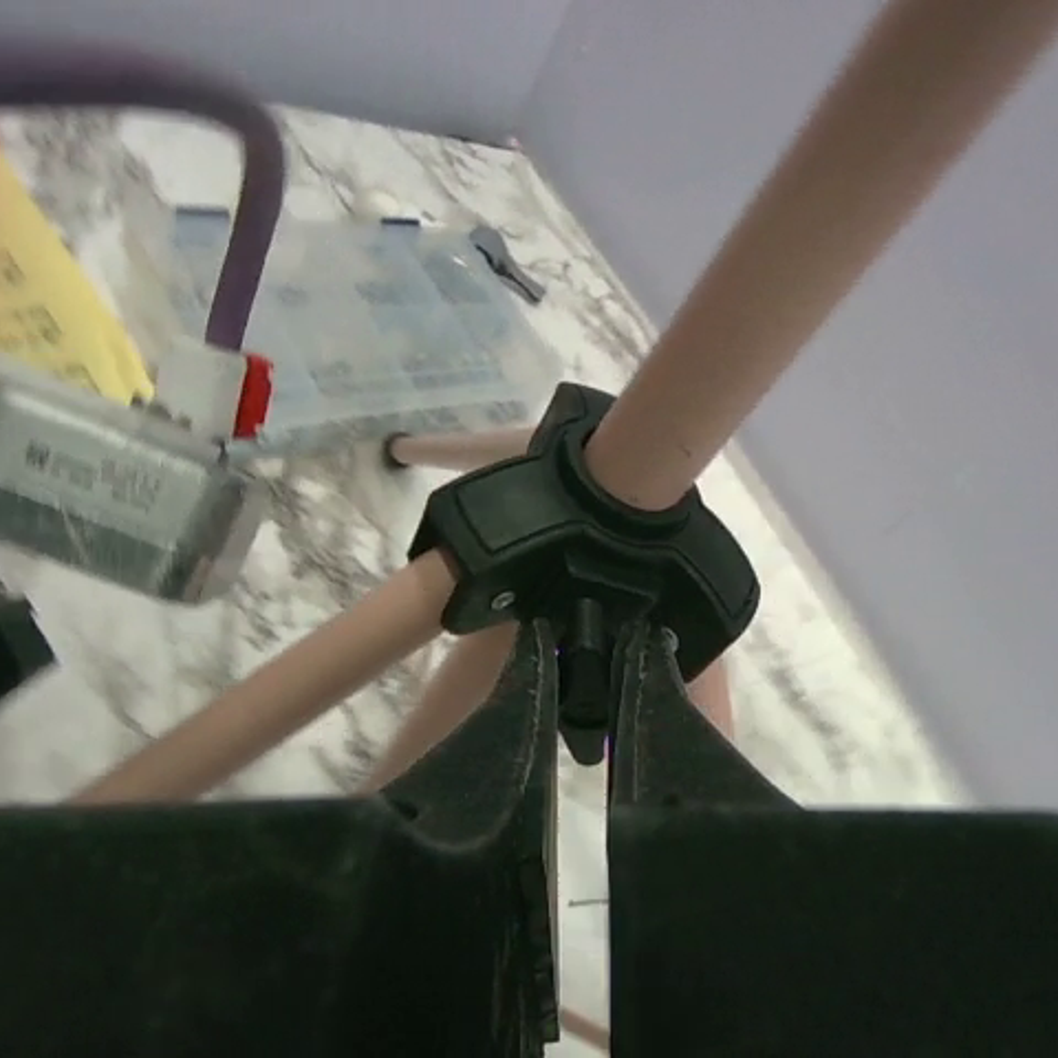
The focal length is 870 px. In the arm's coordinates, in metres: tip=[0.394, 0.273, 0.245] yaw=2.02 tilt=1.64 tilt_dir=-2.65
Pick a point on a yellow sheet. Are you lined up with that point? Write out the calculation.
Yellow sheet: pixel (45, 314)
Where the gripper would land if it went straight down: (607, 648)
Error right in the image ≈ -0.194 m
Error up in the image ≈ 0.273 m
Image right, in the arm's axes = (cos(yaw), sin(yaw)) = (cos(2.02), sin(2.02)) = (-0.434, 0.901)
Image up, in the arm's axes = (-sin(yaw), cos(yaw)) = (-0.901, -0.434)
Move = error right × image right + error up × image up = -0.194 × (-0.434, 0.901) + 0.273 × (-0.901, -0.434) = (-0.162, -0.293) m
Goal = tip + move = (0.394, 0.273) + (-0.162, -0.293) = (0.232, -0.020) m
Length of the move = √((-0.162)² + (-0.293)²) = 0.335 m
Lined up (within 0.02 m)? 0.335 ≥ 0.02, so no
